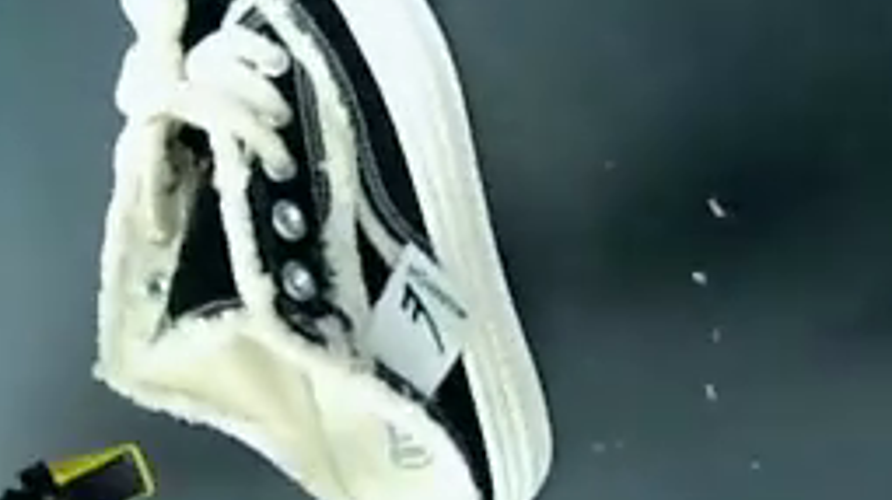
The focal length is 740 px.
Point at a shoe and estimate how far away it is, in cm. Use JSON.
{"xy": [309, 302], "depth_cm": 19.4}
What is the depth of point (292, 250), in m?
0.20
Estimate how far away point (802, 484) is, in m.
0.22
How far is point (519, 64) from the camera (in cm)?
23.7
